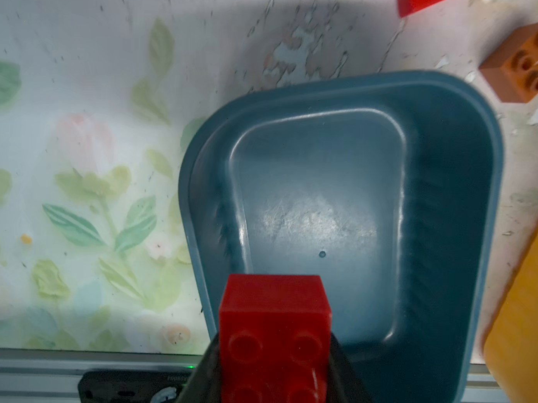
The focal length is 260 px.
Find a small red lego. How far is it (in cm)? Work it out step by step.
Pixel: (275, 310)
Edge pixels: (219, 338), (330, 338)
Size in the image = 330 - 219 = 111 px
Actual size ≈ 3.1 cm
Depth = focal length * actual size / size in the image = 260 * 3.1 / 111 = 7.3 cm
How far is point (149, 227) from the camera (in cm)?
20.7
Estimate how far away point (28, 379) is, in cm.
25.4
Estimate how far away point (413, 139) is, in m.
0.185
